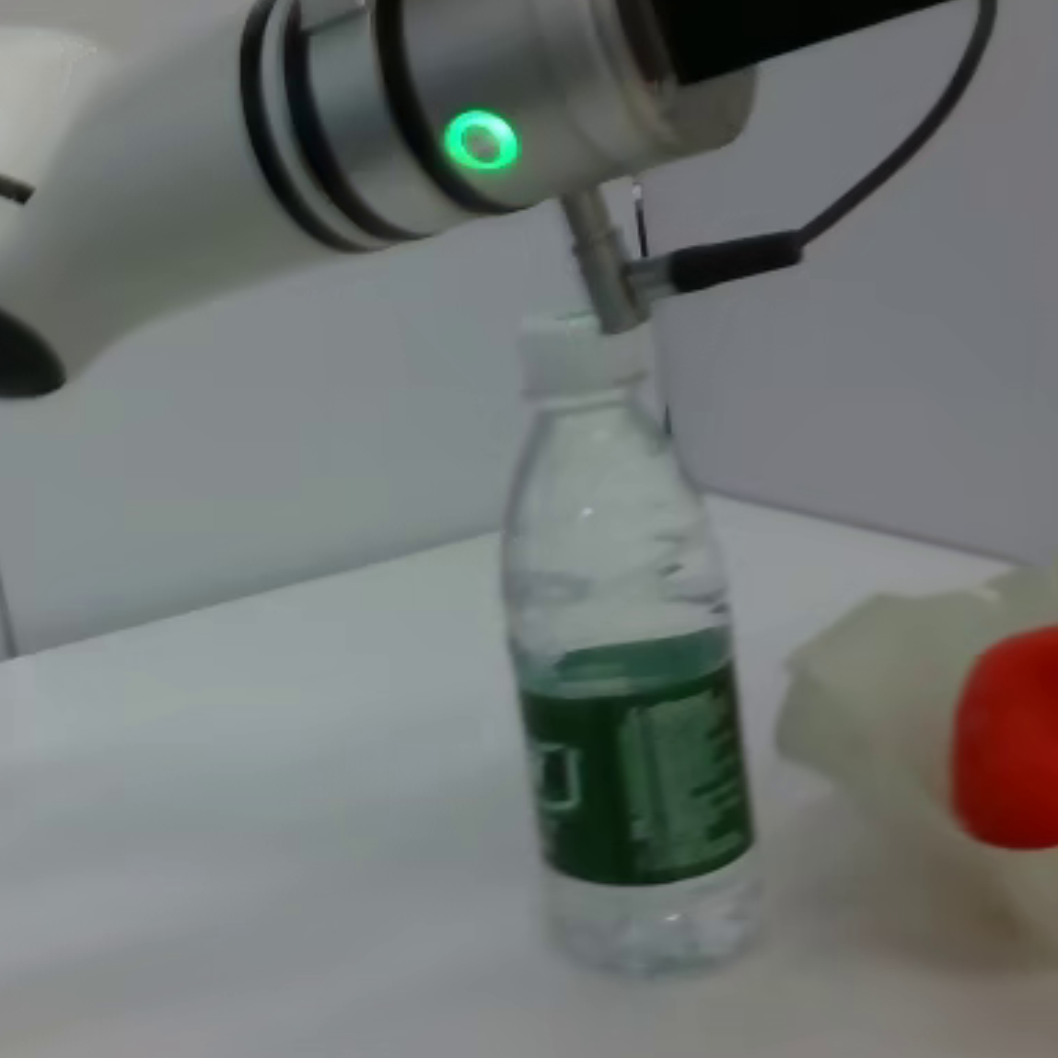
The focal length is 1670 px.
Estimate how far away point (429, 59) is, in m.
0.328
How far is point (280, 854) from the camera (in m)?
0.575
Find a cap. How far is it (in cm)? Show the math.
Location: (573, 357)
Edges: (522, 361), (651, 346)
Apparent size = sqrt((651 - 522)^2 + (361 - 346)^2) = 130 px
Real size ≈ 3.3 cm
Depth = focal length * real size / apparent size = 1670 * 3.3 / 130 = 42.4 cm
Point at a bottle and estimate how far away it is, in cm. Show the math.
Location: (617, 603)
Edges: (581, 315), (663, 970)
Apparent size = sqrt((663 - 581)^2 + (970 - 315)^2) = 660 px
Real size ≈ 17.6 cm
Depth = focal length * real size / apparent size = 1670 * 17.6 / 660 = 44.5 cm
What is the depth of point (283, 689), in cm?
75.3
